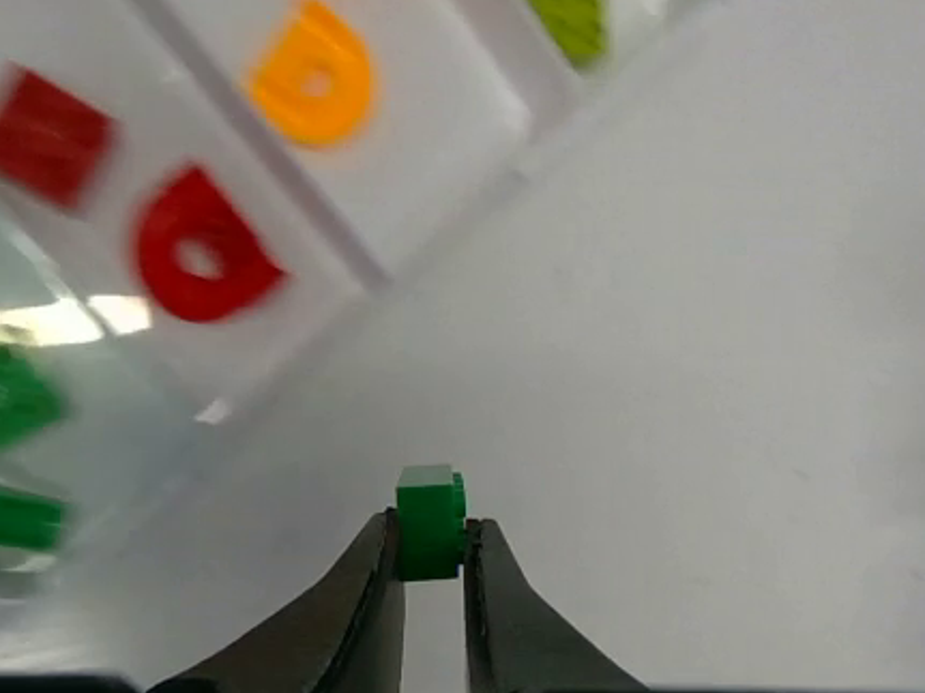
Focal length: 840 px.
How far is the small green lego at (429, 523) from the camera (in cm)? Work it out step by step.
Real size ≈ 1.1 cm
Opposite edges: (398, 523), (464, 523)
Apparent size = 464 - 398 = 66 px
Distance = focal length · real size / apparent size = 840 · 1.1 / 66 = 14.0 cm
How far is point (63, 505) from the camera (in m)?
0.266
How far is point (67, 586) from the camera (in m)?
0.285
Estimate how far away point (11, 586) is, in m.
0.266
